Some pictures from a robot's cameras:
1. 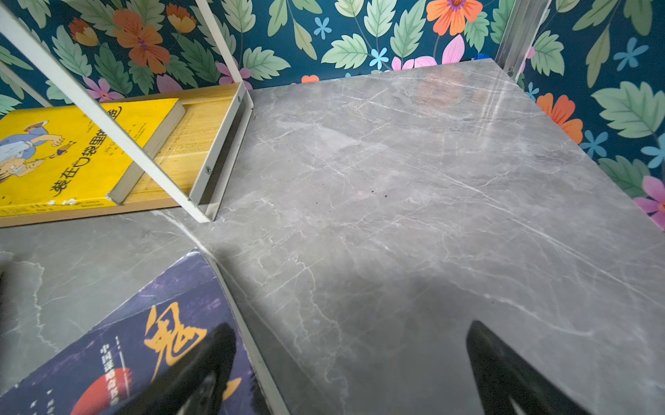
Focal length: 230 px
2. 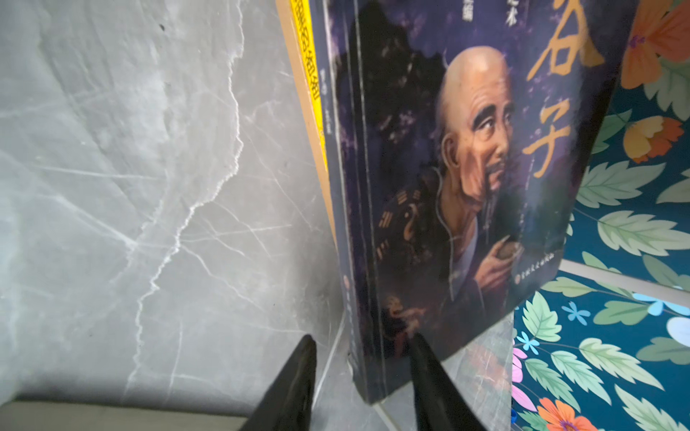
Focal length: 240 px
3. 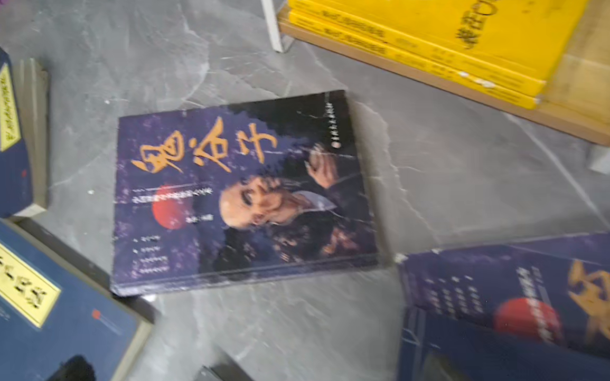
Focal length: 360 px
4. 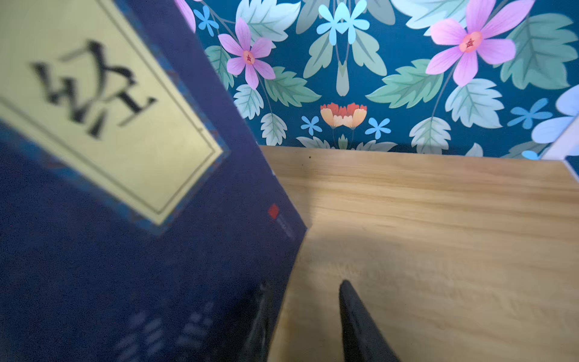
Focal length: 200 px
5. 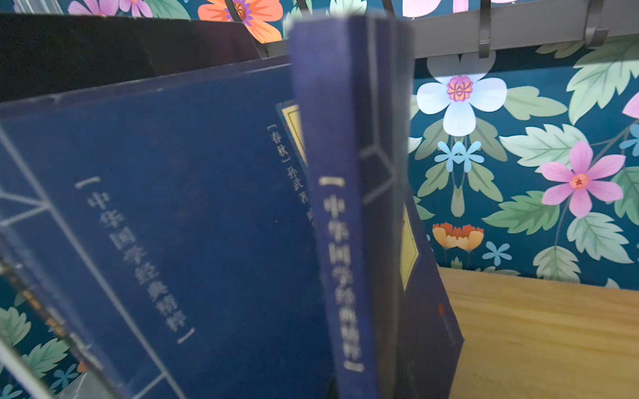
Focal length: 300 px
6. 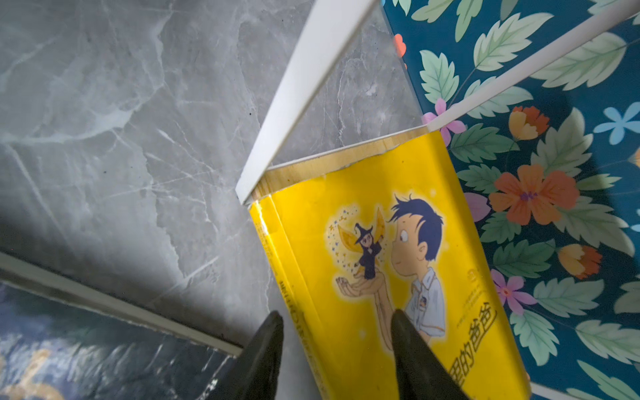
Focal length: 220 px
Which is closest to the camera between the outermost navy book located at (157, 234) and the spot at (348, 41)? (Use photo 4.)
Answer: the outermost navy book located at (157, 234)
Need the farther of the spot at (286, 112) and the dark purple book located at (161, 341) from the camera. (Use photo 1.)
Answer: the spot at (286, 112)
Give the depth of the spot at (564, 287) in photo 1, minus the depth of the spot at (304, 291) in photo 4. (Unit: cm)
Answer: 5.2 cm
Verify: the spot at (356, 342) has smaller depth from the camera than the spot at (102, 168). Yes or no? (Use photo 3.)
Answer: yes
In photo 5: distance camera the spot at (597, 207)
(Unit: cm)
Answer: 26.5 cm
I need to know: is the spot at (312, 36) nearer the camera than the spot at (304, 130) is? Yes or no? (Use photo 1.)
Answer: no
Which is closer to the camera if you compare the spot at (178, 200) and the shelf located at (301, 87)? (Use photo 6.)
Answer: the shelf located at (301, 87)
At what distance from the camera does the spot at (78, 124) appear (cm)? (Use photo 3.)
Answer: 35.8 cm
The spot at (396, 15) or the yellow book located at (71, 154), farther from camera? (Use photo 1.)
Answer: the spot at (396, 15)
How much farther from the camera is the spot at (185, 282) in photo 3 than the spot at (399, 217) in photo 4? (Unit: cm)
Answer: 13.8 cm
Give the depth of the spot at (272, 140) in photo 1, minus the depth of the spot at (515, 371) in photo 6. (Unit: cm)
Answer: 12.5 cm
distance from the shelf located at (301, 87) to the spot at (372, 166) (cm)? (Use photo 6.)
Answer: 9.0 cm
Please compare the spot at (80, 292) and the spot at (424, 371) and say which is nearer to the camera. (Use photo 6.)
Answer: the spot at (424, 371)
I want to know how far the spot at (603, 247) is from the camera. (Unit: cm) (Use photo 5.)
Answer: 27.6 cm
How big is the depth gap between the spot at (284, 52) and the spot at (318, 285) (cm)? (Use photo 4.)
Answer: 13.4 cm
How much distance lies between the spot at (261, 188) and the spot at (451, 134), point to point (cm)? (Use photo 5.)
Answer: 27.2 cm
